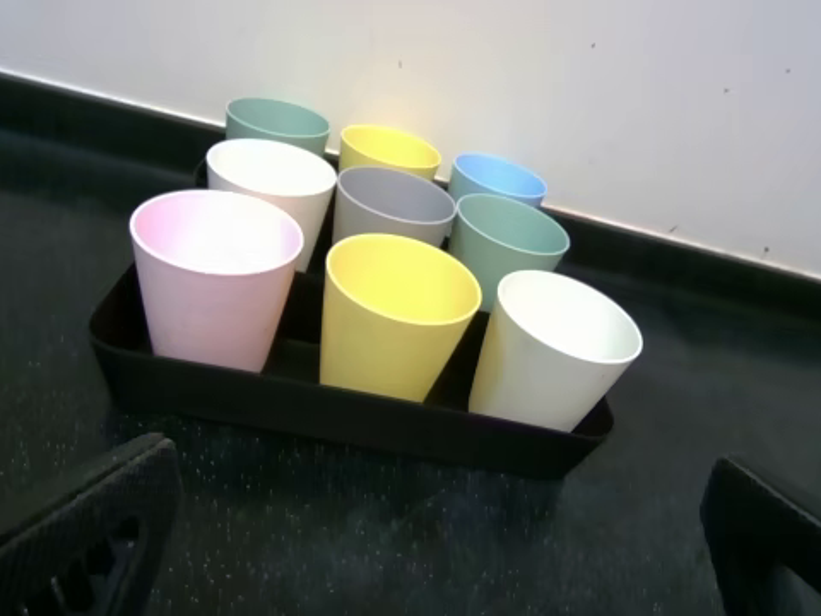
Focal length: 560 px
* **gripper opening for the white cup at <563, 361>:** 0.07 metres
